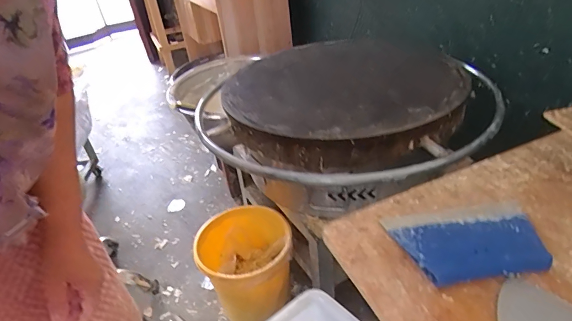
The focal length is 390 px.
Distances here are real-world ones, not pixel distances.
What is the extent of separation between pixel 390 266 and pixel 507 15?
0.870 metres

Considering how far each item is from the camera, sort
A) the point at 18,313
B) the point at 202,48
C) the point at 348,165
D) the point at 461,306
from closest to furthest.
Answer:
the point at 461,306
the point at 18,313
the point at 348,165
the point at 202,48

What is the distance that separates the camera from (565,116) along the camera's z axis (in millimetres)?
571

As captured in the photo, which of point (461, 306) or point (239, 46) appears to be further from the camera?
point (239, 46)

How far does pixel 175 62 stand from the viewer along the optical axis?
104.07 inches

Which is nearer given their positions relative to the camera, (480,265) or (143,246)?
(480,265)

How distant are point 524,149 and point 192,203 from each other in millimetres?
1170

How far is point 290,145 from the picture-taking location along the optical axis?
0.756 m

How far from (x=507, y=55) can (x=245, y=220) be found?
83.5 cm

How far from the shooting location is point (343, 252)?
51.2 cm

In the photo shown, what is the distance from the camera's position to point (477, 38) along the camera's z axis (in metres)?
1.131

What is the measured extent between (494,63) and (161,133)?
1.551 m

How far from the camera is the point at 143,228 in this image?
4.651 ft

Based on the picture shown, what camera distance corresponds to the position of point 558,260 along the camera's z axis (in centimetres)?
45.3

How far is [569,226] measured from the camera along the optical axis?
49.5 cm

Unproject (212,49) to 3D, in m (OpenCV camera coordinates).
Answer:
(-0.466, -0.706, 2.464)

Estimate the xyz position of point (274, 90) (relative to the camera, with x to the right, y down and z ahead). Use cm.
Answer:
(-2.8, -16.8, 92.2)

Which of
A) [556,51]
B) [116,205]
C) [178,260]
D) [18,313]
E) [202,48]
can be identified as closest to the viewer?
[18,313]

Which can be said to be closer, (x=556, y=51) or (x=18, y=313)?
(x=18, y=313)

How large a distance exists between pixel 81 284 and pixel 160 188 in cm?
118.9

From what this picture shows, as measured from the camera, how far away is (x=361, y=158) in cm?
73.3

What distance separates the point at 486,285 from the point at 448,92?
20.95 inches

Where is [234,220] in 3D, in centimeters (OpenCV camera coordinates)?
(-14.0, 16.4, 105.8)
